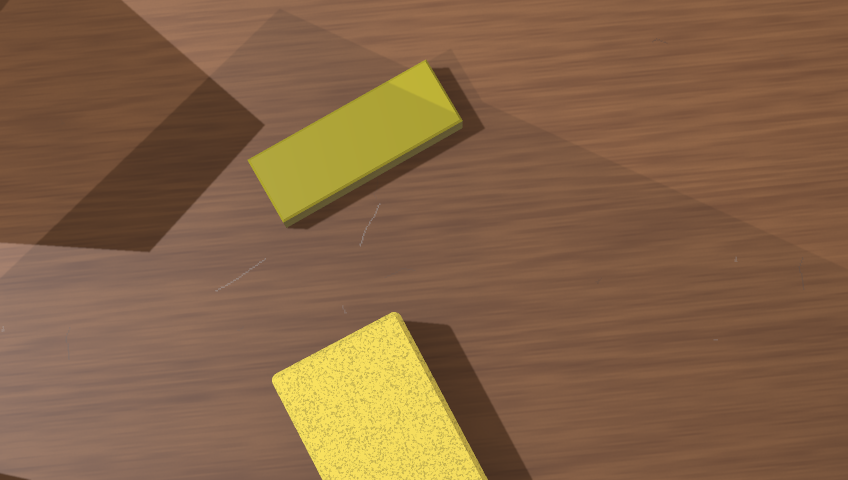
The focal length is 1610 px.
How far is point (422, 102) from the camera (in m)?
0.66
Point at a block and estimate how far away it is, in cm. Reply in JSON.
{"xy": [356, 143], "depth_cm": 65.6}
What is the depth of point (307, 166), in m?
0.66
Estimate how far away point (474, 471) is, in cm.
61.8
